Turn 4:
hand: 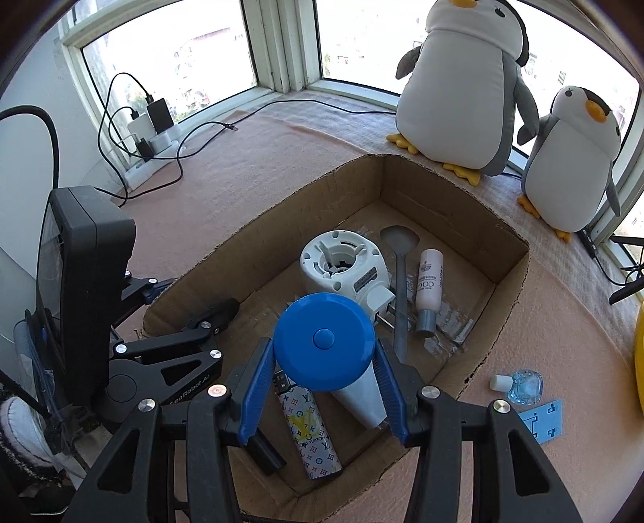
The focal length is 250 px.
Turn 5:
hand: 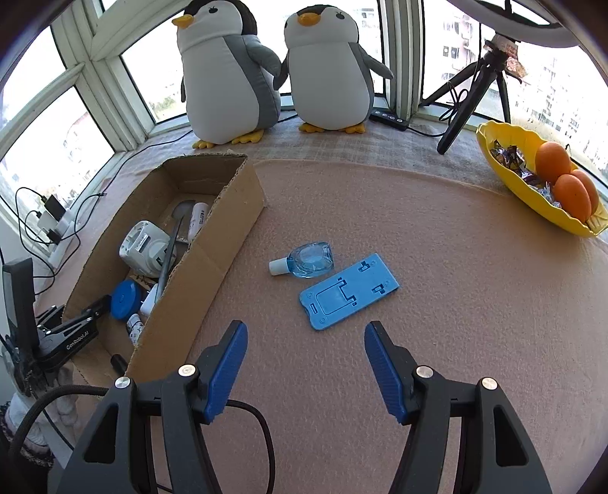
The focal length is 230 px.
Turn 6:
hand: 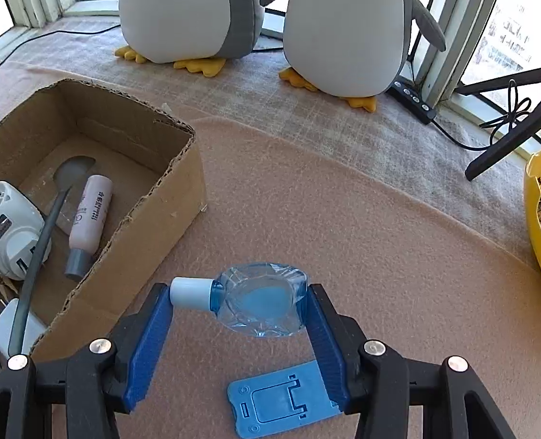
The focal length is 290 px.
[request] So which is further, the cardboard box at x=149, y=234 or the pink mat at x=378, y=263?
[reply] The pink mat.
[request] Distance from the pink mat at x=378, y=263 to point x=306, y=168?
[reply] 9.1 centimeters.
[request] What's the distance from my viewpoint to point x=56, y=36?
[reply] 34.7 centimeters.
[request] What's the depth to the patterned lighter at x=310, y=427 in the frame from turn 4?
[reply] 14.1 centimeters.
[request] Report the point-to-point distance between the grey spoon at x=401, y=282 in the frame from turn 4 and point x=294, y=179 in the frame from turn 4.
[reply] 19.4 centimeters.
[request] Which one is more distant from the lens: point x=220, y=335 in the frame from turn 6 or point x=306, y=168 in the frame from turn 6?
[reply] Point x=306, y=168 in the frame from turn 6.
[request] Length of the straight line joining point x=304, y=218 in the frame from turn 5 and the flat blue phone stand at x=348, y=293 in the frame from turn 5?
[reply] 9.5 centimeters.
